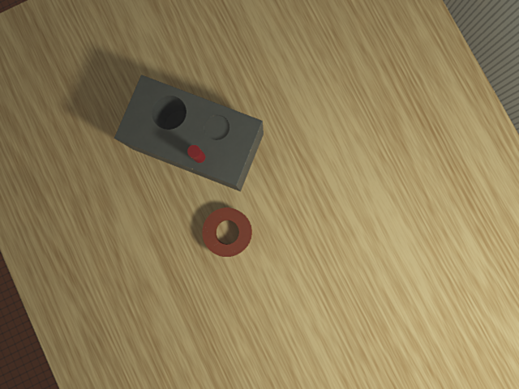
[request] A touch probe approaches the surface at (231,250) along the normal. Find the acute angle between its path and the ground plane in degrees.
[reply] 90 degrees
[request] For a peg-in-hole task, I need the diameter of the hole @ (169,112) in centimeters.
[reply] 4.2 centimetres
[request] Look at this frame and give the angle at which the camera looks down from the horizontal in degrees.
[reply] 85 degrees
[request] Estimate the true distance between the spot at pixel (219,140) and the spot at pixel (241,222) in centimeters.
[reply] 11.2 centimetres
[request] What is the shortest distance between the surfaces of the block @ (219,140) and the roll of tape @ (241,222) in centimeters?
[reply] 2.5 centimetres
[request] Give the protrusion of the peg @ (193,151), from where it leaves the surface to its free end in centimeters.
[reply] 3.7 centimetres
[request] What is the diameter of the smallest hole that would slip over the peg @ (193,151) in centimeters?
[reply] 1.4 centimetres
